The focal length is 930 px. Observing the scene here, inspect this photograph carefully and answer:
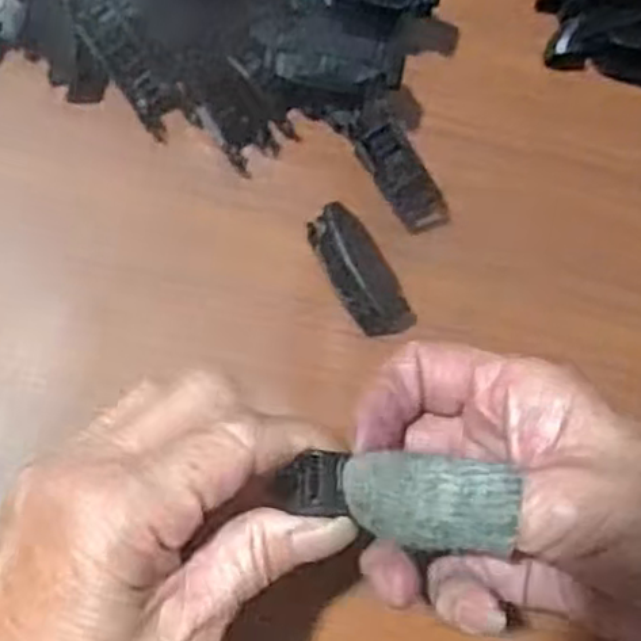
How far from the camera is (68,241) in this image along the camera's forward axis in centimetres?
35.3

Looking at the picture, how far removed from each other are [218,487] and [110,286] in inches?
5.57

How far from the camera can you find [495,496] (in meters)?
0.241

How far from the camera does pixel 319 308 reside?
0.359 metres

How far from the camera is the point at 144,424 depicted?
246 mm

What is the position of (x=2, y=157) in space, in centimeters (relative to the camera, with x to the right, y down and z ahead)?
(-12.0, -6.0, 35.4)

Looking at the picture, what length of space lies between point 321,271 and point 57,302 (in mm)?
100

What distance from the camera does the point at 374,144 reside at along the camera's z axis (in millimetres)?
361

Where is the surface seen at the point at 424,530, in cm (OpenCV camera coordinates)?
(2.7, 5.6, 24.3)

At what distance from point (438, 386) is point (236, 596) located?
8.9 cm

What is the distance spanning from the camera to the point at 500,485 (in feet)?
0.793

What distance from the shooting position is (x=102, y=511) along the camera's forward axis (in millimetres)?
219

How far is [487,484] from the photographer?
24.2 cm

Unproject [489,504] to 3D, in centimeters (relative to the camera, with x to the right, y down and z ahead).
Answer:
(4.3, 4.8, 24.1)

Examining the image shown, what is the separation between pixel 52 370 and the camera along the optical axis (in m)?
0.337

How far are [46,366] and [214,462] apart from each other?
0.131 meters
